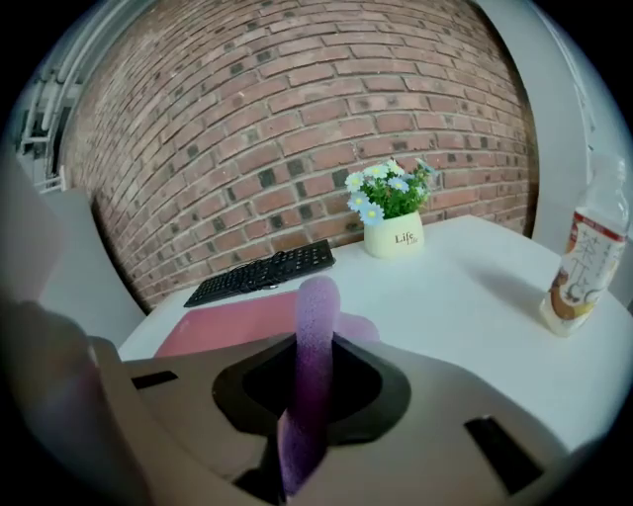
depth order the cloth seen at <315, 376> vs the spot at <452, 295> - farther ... the spot at <452, 295>
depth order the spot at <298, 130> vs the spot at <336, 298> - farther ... the spot at <298, 130>
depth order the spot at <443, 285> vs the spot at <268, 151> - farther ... the spot at <268, 151>
